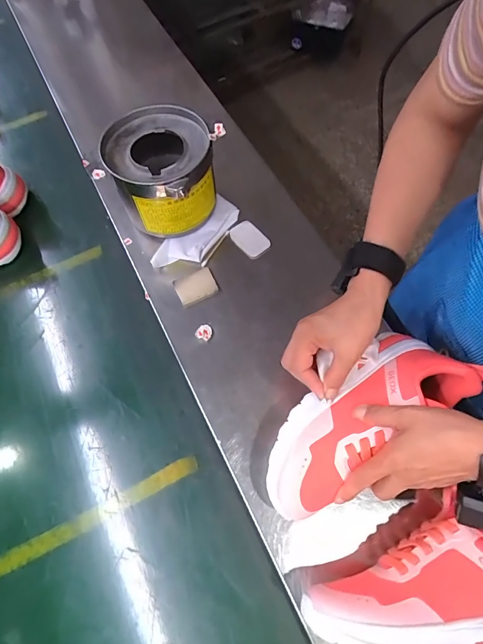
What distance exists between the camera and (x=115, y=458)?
0.45 meters

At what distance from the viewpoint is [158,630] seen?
37.5 centimetres

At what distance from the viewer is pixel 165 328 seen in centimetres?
47.3

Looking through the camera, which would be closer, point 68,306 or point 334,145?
point 68,306

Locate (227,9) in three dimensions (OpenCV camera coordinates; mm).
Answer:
(-55, -1209, 1398)

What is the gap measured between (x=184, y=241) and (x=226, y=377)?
211 millimetres

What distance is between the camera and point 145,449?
44.7 cm

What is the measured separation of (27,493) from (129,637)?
0.20 meters

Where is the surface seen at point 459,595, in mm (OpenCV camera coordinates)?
(179, 225, 297)

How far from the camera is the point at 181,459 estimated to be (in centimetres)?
43.8

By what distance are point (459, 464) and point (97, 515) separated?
1.252 ft

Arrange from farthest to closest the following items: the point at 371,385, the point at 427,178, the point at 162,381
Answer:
the point at 162,381 > the point at 371,385 > the point at 427,178

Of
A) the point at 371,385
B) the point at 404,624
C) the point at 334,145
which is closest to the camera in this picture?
the point at 404,624

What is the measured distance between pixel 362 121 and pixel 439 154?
1434mm

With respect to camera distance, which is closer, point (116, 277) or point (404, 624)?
point (404, 624)

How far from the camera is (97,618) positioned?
1.252 feet

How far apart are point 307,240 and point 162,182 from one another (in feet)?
0.71

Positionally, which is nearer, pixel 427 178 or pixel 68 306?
pixel 427 178

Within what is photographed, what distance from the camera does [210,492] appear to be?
42.8cm

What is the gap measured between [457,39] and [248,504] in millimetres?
454

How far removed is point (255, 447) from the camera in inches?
16.53

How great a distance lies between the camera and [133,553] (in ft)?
1.32

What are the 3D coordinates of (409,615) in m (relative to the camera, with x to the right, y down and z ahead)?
(0.134, 0.233, 0.287)
